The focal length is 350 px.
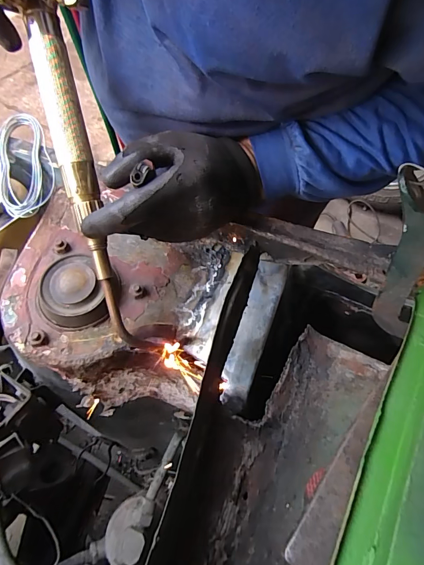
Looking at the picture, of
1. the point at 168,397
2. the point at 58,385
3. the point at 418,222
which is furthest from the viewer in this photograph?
the point at 168,397

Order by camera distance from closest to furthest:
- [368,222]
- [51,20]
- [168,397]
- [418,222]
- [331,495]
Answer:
[418,222], [51,20], [331,495], [168,397], [368,222]

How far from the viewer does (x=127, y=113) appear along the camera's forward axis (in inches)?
13.23

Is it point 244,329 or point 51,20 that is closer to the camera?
point 51,20

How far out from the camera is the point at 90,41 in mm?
313

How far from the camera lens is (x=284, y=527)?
309mm

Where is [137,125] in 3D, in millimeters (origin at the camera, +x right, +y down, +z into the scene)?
(-74, -160, 338)

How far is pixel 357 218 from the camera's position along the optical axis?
151.5 centimetres

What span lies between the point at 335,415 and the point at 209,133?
0.30 metres

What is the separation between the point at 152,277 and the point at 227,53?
0.725 feet

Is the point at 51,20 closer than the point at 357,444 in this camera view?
Yes

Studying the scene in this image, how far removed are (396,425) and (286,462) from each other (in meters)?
0.13

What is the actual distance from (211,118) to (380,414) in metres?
0.26

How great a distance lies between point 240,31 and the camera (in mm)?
190

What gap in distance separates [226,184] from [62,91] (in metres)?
0.15

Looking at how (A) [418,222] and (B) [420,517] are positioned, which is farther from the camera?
(A) [418,222]

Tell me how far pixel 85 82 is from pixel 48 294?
236.2 cm

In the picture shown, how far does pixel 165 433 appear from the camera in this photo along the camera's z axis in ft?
1.60

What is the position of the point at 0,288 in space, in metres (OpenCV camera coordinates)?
(-0.209, 0.002, 0.358)

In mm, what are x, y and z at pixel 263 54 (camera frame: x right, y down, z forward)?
(32, -141, 198)

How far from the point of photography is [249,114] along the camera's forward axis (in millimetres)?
282

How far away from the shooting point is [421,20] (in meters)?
0.16

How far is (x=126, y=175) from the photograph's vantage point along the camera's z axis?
0.27 meters
